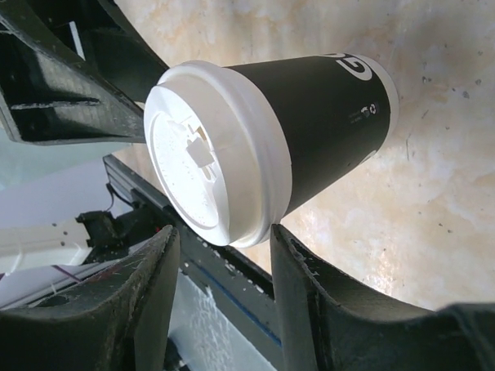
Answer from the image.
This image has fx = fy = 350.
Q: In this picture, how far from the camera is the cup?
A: 0.131 metres.
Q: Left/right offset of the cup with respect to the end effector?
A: 0.014 metres to the right.
